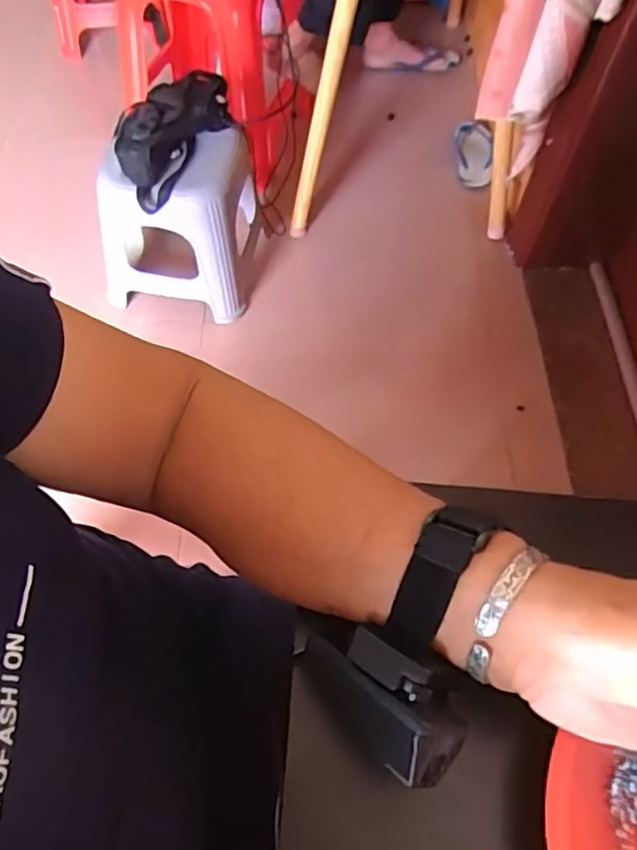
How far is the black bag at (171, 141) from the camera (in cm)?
121.0
